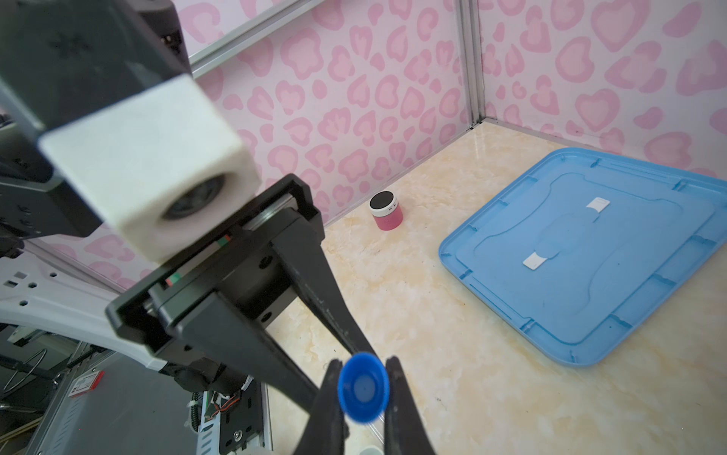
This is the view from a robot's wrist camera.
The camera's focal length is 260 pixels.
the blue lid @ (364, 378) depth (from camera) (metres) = 0.08
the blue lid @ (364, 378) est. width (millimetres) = 15
